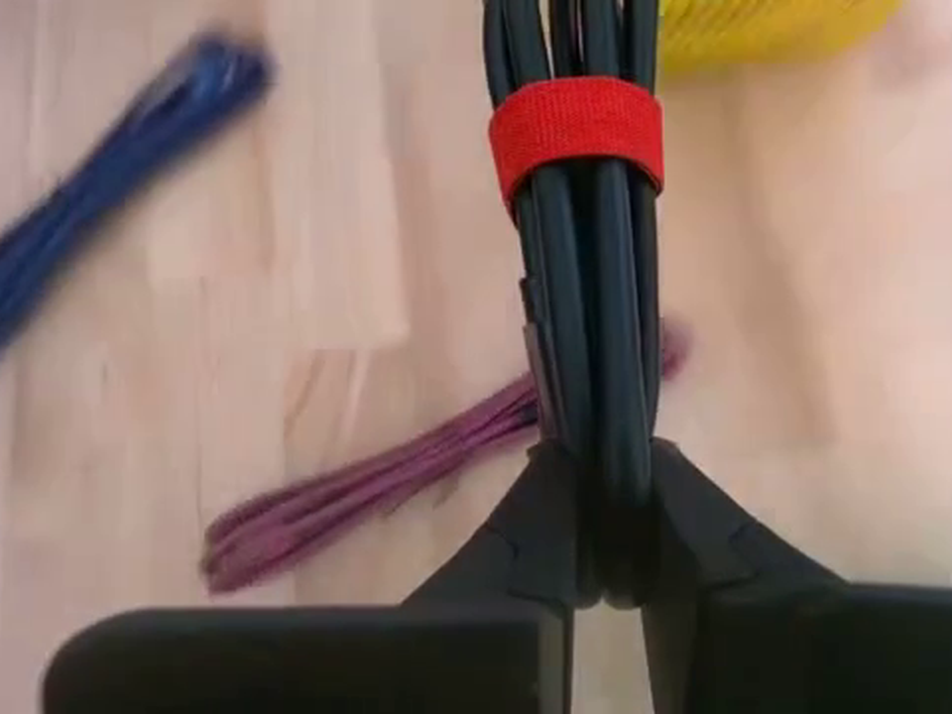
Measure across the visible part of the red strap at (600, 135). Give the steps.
True size ~ 2.8 cm
Endpoints: (493, 153), (661, 126)
Size in pixels = sqrt((661 - 493)**2 + (153 - 126)**2) = 170 px
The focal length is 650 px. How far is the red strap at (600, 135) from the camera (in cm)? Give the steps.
Distance = focal length * true size / size in pixels = 650 * 2.8 / 170 = 10.7 cm
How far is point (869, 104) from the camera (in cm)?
25.9
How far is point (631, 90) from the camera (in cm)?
10.2
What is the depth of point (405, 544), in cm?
21.0
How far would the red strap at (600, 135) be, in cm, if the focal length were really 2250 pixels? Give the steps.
Distance = focal length * true size / size in pixels = 2250 * 2.8 / 170 = 37.1 cm
